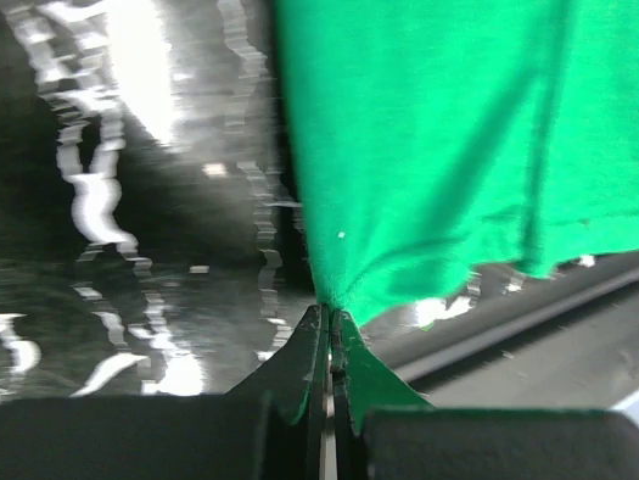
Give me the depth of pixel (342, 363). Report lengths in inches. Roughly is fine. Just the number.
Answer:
4
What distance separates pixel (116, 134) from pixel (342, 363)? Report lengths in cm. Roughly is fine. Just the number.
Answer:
8
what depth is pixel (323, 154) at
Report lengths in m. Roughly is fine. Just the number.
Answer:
0.14
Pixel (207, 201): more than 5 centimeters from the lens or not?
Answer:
yes
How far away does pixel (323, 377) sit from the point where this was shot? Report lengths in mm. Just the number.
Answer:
89
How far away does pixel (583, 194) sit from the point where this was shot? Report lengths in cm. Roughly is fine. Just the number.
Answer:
21
